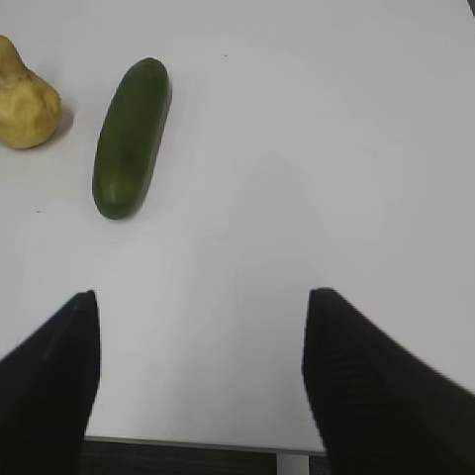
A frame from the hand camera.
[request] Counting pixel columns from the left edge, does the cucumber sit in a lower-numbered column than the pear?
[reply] no
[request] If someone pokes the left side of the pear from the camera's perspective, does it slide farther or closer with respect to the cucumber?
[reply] closer
